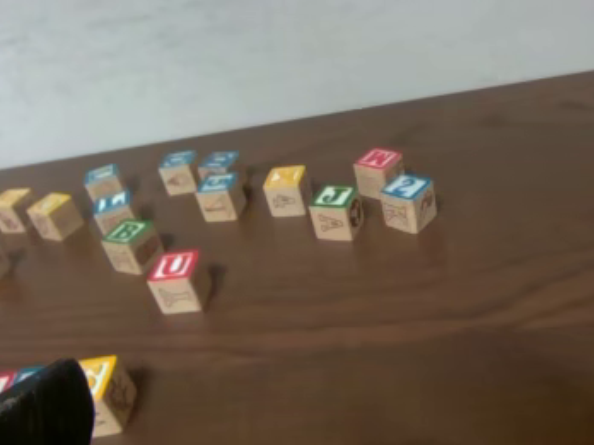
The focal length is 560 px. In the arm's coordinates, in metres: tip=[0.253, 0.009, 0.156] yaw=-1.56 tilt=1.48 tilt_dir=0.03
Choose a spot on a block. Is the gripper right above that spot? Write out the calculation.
Block: pixel (408, 203)
Where the gripper would land: below the picture
Error right in the picture ~ 0.012 m
Error up in the picture ~ 0.274 m
Picture right, in the arm's axes = (cos(yaw), sin(yaw)) = (cos(-1.56), sin(-1.56)) = (0.011, -1.000)
Picture up, in the arm's axes = (-sin(yaw), cos(yaw)) = (1.000, 0.011)
Move = error right * picture right + error up * picture up = 0.012 * (0.011, -1.000) + 0.274 * (1.000, 0.011) = (0.274, -0.009) m
Target = tip + move = (0.253, 0.009) + (0.274, -0.009) = (0.527, 0.000) m
Length of the move = sqrt(0.274**2 + (-0.009)**2) = 0.274 m
Lined up (within 0.02 m)? 0.274 >= 0.02, so no
